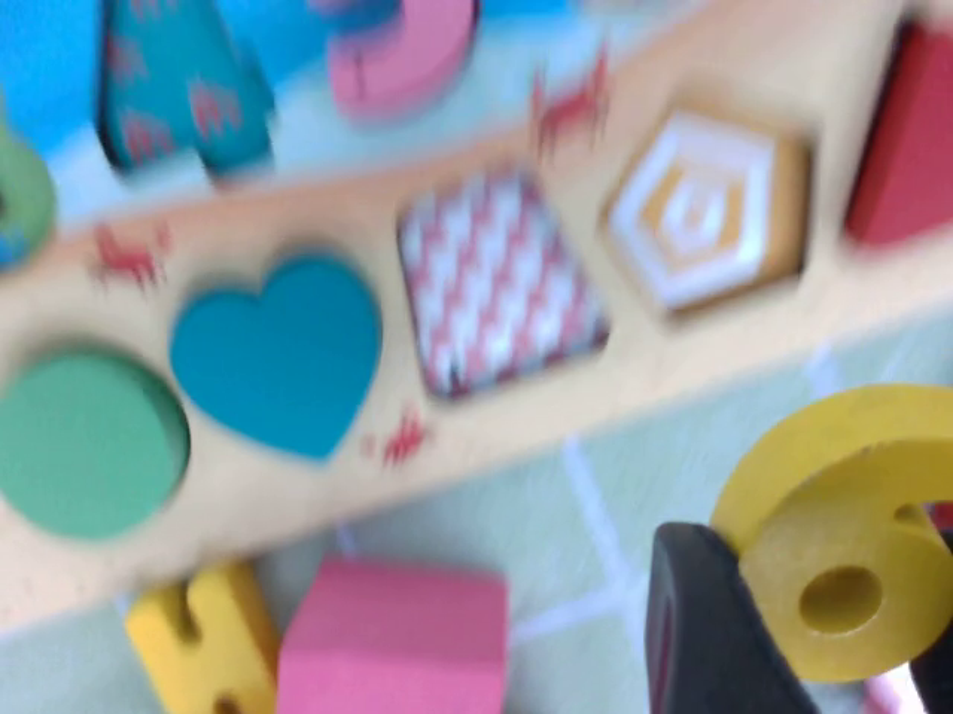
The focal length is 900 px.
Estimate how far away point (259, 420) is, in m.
0.16
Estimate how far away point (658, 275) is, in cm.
16.0
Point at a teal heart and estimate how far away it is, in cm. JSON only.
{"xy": [279, 350], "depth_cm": 15.6}
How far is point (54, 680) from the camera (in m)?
0.19
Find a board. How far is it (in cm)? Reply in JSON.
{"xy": [492, 448], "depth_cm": 16.7}
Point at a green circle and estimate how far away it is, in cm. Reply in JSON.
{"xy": [82, 438], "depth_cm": 16.3}
